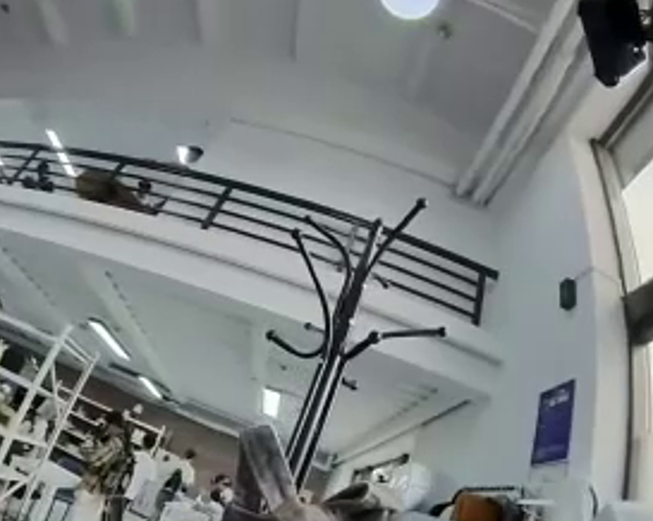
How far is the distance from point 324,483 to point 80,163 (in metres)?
6.526

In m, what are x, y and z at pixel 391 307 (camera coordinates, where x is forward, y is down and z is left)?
(2.817, 0.345, -0.501)

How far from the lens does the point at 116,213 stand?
309.9 centimetres

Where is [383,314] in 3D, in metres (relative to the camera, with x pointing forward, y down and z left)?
(2.788, 0.398, -0.444)

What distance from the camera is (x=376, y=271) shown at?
3.399 m

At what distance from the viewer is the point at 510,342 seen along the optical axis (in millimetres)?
2683

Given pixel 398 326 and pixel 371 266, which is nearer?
pixel 371 266

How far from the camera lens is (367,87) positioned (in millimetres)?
4947

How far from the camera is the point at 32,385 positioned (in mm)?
2007

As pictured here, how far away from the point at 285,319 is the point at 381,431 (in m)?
2.748

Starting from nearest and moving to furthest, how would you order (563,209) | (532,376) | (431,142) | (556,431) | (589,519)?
(589,519) → (556,431) → (532,376) → (563,209) → (431,142)

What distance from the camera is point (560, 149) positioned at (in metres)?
3.104

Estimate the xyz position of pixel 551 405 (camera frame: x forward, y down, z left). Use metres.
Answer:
(1.848, 0.735, -1.324)

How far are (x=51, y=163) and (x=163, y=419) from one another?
441.4cm

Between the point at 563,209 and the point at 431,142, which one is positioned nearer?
the point at 563,209

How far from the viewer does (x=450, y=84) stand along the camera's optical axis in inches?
172.36

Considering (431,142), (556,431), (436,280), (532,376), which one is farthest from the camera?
(431,142)

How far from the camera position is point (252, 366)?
157.31 inches

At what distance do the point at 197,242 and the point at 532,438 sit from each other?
2.822m

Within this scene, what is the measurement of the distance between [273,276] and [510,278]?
2.056 m

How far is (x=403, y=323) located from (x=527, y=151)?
7.498ft

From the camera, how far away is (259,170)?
4.107 meters

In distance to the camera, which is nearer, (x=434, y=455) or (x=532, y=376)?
(x=532, y=376)
